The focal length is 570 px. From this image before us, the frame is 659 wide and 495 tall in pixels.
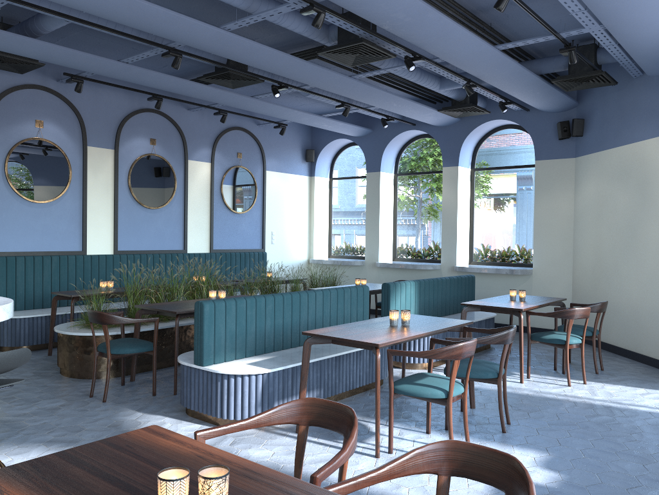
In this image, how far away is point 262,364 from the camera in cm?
450

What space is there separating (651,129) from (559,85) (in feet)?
3.90

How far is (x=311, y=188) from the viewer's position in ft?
38.5

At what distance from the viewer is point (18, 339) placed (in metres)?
6.88

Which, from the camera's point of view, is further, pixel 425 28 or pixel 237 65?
pixel 237 65

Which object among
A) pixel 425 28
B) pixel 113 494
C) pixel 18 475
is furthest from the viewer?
pixel 425 28

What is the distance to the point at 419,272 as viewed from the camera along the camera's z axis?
10137 millimetres

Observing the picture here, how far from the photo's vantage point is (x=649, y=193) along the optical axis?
6.80 meters

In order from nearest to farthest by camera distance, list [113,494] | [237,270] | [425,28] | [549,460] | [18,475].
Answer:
[113,494] < [18,475] < [549,460] < [425,28] < [237,270]

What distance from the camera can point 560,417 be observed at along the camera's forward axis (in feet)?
15.5

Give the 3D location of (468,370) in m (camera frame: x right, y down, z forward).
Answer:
(0.95, 0.84, 3.90)

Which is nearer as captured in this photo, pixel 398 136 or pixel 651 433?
pixel 651 433

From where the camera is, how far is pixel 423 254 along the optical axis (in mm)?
10662

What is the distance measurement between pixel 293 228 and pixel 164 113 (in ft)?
11.5

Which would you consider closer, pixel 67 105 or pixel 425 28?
pixel 425 28

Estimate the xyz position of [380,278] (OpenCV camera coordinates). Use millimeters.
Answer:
(945, 572, 10677)

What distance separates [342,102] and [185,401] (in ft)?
17.6

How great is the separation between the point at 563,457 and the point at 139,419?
10.3ft

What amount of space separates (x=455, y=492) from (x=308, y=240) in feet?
28.4

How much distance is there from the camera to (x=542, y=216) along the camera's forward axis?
8.78 meters

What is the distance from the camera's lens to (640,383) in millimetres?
5892

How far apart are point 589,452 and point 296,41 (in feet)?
18.3

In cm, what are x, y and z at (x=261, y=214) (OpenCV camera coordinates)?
(-127, -61, 1070)
